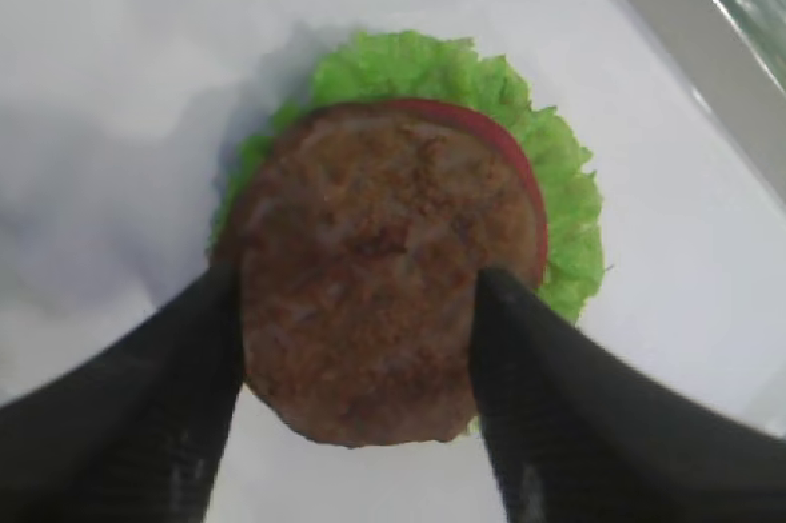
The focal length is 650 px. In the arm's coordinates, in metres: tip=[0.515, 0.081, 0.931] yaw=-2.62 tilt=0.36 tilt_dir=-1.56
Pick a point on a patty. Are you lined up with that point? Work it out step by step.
Patty: at (393, 284)
Where the gripper would land: (336, 316)
Error right in the picture ≈ 0.013 m
Error up in the picture ≈ 0.006 m
Picture right, in the arm's axes = (cos(yaw), sin(yaw)) = (cos(-2.62), sin(-2.62)) = (-0.867, -0.498)
Picture up, in the arm's axes = (-sin(yaw), cos(yaw)) = (0.498, -0.867)
Move = error right × picture right + error up × picture up = 0.013 × (-0.867, -0.498) + 0.006 × (0.498, -0.867) = (-0.008, -0.012) m
New position = tip + move = (0.515, 0.081) + (-0.008, -0.012) = (0.507, 0.069) m
Distance to move = √((-0.008)² + (-0.012)²) = 0.014 m
Lined up (within 0.02 m)? 0.014 < 0.02, so yes
